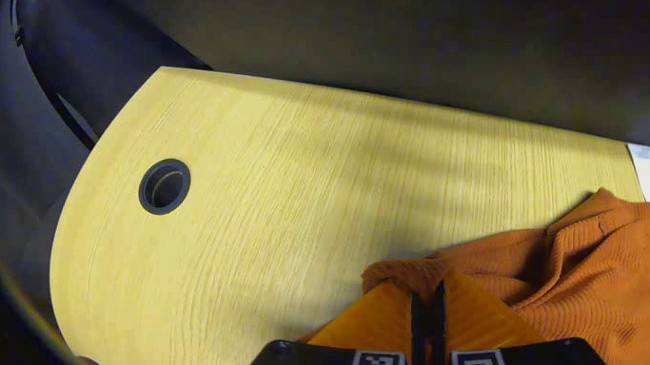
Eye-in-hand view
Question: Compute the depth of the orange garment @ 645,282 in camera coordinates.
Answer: 11.2 cm

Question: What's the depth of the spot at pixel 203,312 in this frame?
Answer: 18.8 cm

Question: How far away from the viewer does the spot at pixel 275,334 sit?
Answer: 17.3 cm

